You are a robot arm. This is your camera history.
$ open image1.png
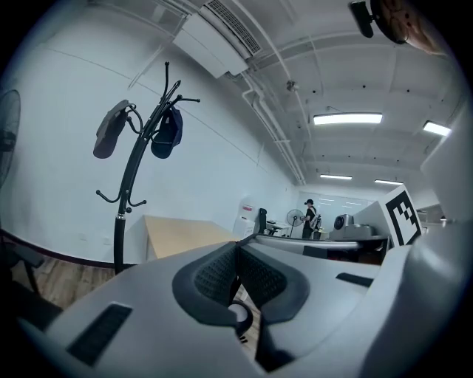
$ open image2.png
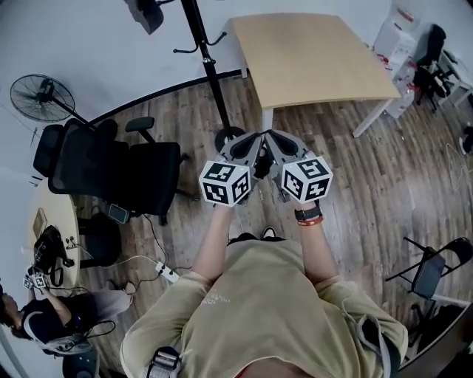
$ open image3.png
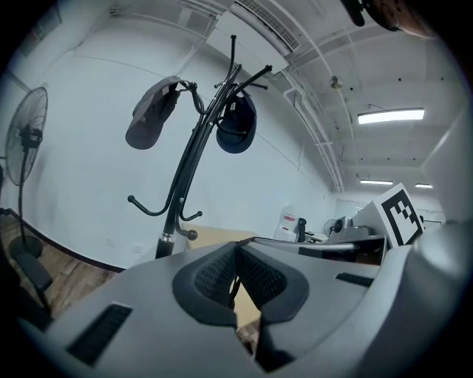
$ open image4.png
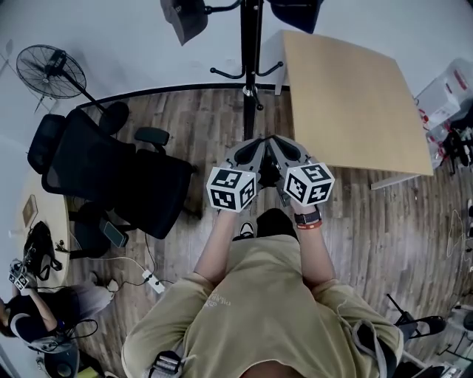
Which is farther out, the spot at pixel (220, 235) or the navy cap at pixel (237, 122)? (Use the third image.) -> The spot at pixel (220, 235)
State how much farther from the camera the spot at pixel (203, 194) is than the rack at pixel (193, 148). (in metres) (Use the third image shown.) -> Roughly 0.87 m
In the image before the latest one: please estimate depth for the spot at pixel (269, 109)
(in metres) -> Roughly 1.65 m
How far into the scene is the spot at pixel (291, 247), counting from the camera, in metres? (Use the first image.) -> Roughly 0.09 m
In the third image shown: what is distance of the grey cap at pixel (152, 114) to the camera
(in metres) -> Roughly 0.30 m
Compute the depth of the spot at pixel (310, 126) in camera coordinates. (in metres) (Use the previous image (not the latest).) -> Roughly 1.68 m
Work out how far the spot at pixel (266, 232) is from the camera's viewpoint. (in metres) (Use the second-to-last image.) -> Roughly 1.79 m
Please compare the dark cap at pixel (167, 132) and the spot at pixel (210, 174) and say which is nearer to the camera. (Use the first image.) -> The dark cap at pixel (167, 132)
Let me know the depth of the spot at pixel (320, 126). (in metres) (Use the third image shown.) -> Roughly 1.60 m
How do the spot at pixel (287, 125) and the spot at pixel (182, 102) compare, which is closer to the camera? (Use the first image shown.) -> The spot at pixel (182, 102)
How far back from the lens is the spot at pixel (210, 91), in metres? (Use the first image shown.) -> Roughly 1.46 m
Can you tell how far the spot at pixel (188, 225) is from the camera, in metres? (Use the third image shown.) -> Roughly 1.07 m
